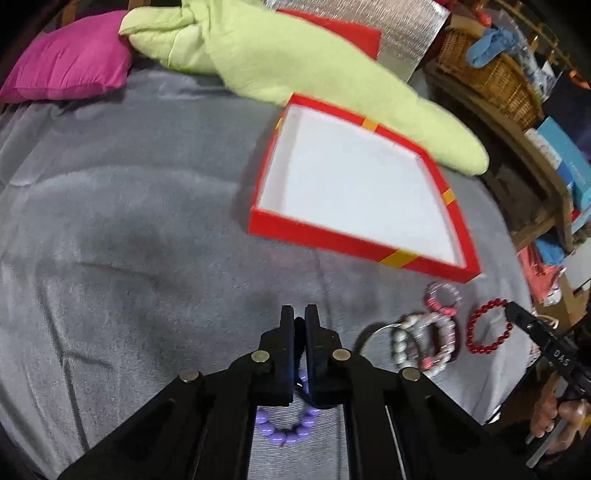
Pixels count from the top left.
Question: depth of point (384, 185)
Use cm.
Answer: approximately 26.9 centimetres

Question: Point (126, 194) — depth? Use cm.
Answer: approximately 16.3 centimetres

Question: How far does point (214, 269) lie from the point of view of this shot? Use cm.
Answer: approximately 15.8 centimetres

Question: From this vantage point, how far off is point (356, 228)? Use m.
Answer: approximately 0.214 metres

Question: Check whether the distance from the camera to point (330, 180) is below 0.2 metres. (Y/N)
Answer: N

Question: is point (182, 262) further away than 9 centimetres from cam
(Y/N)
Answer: Y

